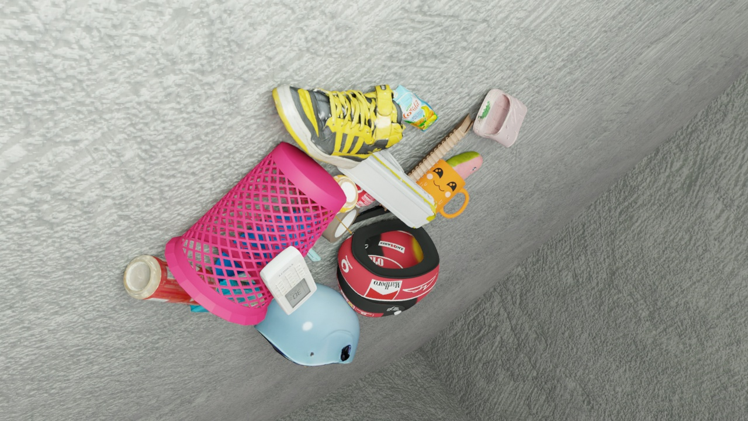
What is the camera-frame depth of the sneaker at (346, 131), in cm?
72.9
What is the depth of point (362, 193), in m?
0.942
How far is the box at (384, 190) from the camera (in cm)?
92.8
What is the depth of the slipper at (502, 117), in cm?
106.6
